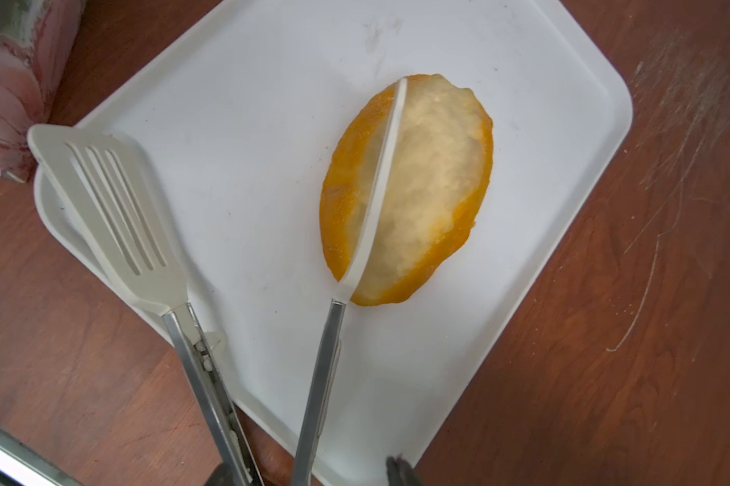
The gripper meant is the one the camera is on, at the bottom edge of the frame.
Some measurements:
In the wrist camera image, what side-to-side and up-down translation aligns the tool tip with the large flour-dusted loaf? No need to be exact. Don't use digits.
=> Right by six centimetres; up by six centimetres
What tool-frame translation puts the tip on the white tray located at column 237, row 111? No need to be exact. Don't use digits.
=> Left by five centimetres; up by eight centimetres; forward by eighteen centimetres
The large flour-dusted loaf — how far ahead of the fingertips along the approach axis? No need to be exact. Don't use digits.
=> Thirteen centimetres
